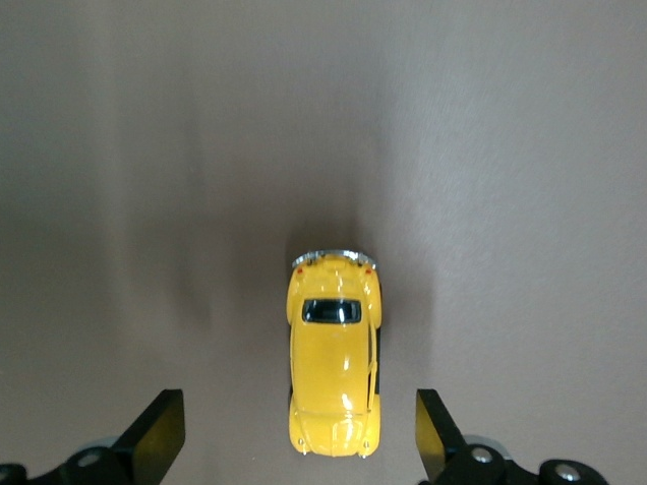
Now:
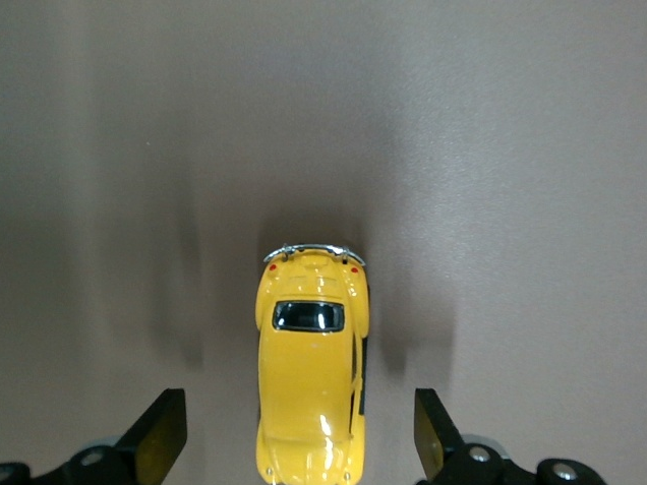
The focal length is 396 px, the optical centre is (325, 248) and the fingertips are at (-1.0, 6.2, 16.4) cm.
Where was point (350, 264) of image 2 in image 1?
[364, 267]
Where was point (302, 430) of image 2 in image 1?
[328, 406]
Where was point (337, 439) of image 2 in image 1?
[357, 412]
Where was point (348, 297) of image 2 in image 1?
[363, 294]
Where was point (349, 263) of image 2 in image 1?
[363, 266]
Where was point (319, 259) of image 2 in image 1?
[339, 264]
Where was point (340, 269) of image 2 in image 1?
[356, 272]
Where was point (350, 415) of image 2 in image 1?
[367, 393]
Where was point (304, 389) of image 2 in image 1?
[329, 371]
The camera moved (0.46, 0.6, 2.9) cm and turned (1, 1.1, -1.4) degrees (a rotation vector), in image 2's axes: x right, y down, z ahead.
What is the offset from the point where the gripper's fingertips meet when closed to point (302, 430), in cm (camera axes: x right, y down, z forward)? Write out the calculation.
Same point in image 1: (328, 406)
Lens distortion: small
Without the rotation = (328, 406) rotated by (-1, -1.1, 1.4) degrees = (316, 414)
Parallax in y = 414 − 430 = -16 px
Pixels from centre = 414 − 248 = 166 px
Depth = (focal length × move down − pixels from centre × move ahead) / parallax = (396 × 0.6 − 166 × 2.9) / (-16) = (237.6 − 481.4) / (-16) = -243.8 / (-16) = 15.2 cm
Right of the camera = (x − centre x) × depth / focal length = (302 − 325) × 15.2 / 396 = -0.9 cm
Down from the camera = (y − centre y) × depth / focal length = (430 − 248) × 15.2 / 396 = 7.0 cm
Offset = (right, down, depth) − fingertips = (-0.9, 7.0, 15.2) − (-1.0, 6.2, 16.4) = (0.1, 0.8, -1.2) cm
Between the fingers? yes
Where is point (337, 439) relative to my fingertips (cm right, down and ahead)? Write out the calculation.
Same point in image 1: (357, 412)
Lens distortion: small
Without the rotation = (357, 412) rotated by (-1, -1.1, 1.4) degrees = (345, 421)
Parallax in y = 421 − 439 = -18 px
Pixels from centre = 421 − 248 = 173 px
Depth = (focal length × move down − pixels from centre × move ahead) / parallax = (396 × 0.6 − 173 × 2.9) / (-18) = (237.6 − 501.7) / (-18) = -264.1 / (-18) = 14.7 cm
Right of the camera = (x − centre x) × depth / focal length = (337 − 325) × 14.7 / 396 = 0.4 cm
Down from the camera = (y − centre y) × depth / focal length = (439 − 248) × 14.7 / 396 = 7.1 cm
Offset = (right, down, depth) − fingertips = (0.4, 7.1, 14.7) − (-1.0, 6.2, 16.4) = (1.4, 0.9, -1.7) cm
Between the fingers? yes
